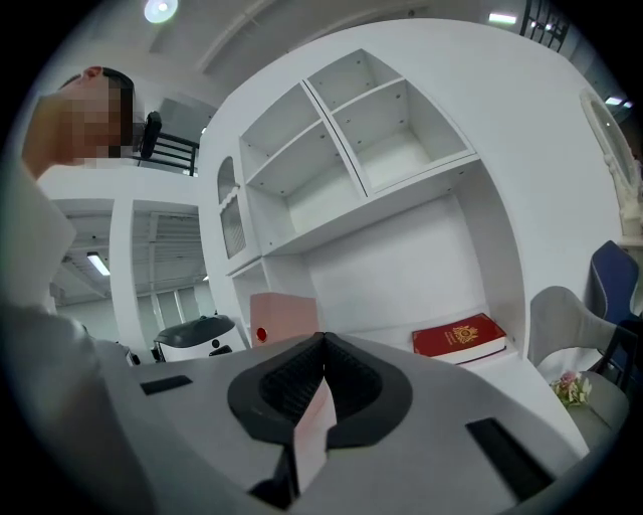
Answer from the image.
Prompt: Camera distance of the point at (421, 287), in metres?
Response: roughly 0.501 metres

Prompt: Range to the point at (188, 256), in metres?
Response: roughly 2.905 metres

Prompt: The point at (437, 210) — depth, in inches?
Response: roughly 18.0 inches

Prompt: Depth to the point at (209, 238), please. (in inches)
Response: roughly 50.0 inches

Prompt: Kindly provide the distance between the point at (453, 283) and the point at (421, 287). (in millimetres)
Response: roughly 121 millimetres

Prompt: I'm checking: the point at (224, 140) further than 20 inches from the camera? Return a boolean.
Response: true

